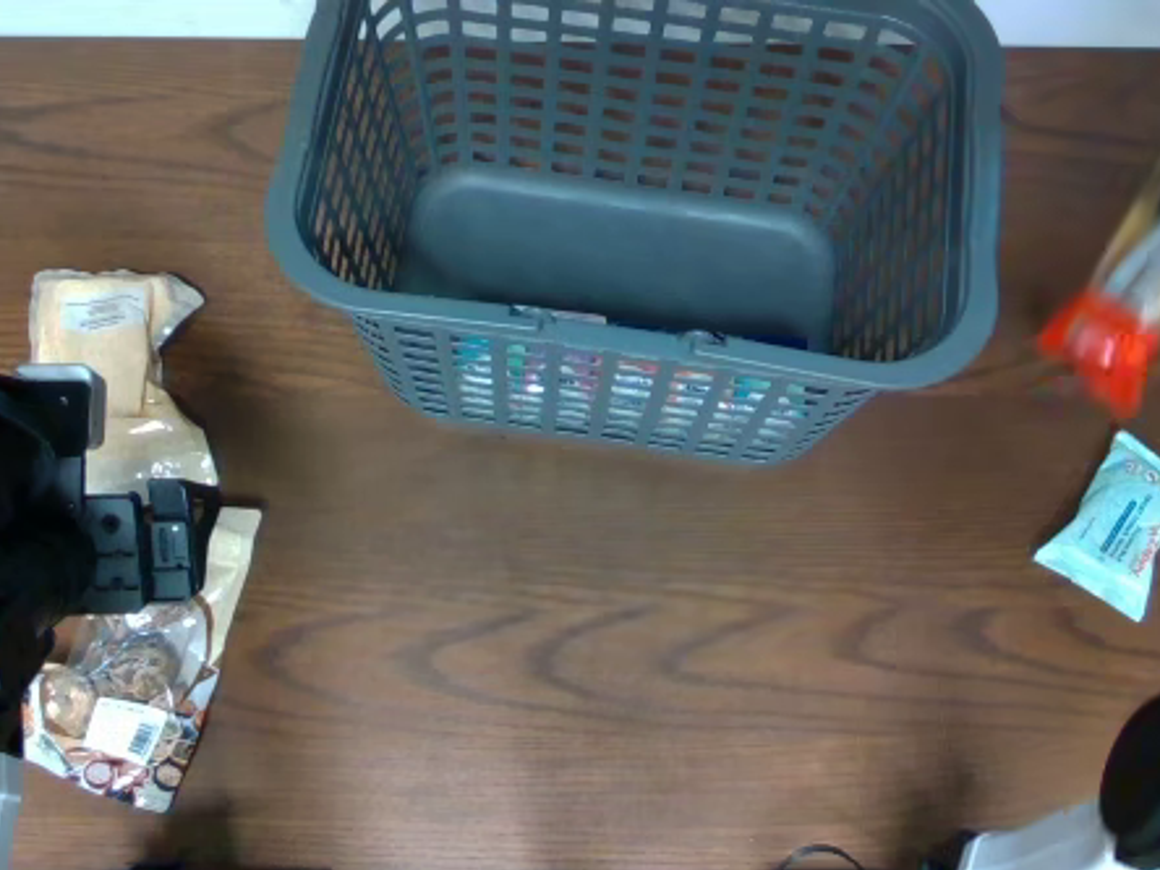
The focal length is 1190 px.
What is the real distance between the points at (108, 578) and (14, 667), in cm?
15.1
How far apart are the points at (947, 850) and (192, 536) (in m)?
0.488
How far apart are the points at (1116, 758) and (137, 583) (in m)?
0.474
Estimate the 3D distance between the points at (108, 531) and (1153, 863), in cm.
50.7
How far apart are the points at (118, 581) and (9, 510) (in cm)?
10.4
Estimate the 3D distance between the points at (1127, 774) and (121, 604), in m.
0.483
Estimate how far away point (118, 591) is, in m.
0.623
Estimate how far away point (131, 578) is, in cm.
62.1
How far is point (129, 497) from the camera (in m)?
0.609
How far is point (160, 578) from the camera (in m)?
0.642
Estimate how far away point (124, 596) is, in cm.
62.3
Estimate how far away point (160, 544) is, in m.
0.637
